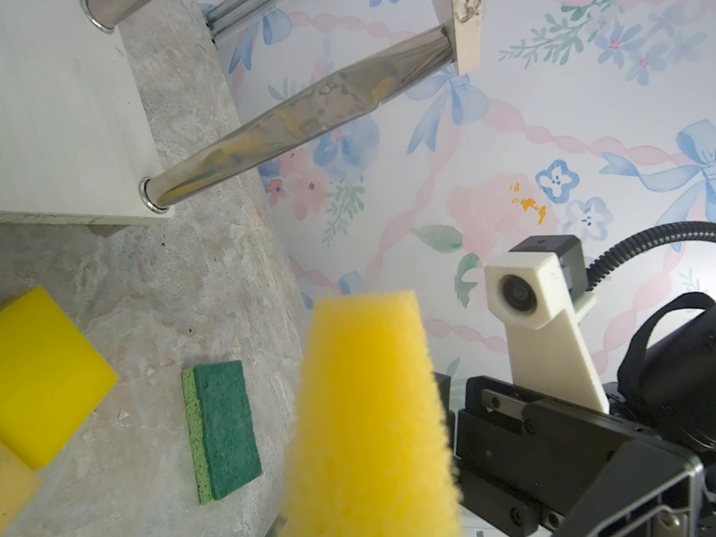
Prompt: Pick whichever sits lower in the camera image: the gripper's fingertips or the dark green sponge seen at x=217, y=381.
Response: the gripper's fingertips

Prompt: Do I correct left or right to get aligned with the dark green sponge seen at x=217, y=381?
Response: left

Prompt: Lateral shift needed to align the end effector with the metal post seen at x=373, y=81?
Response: 0.6 cm to the right

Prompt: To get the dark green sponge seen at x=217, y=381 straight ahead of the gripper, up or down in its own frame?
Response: down

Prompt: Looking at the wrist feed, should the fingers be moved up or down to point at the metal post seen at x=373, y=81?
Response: up

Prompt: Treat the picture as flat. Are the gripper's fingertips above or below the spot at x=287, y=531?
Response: above

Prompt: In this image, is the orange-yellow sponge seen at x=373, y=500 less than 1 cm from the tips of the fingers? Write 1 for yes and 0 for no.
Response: 0

